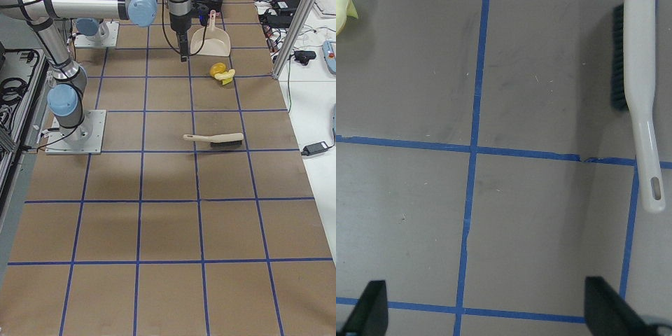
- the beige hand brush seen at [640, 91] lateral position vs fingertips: 21.7 cm to the right
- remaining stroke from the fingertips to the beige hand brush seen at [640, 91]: 26.0 cm
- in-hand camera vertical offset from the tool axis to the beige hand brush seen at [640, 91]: 13.2 cm up
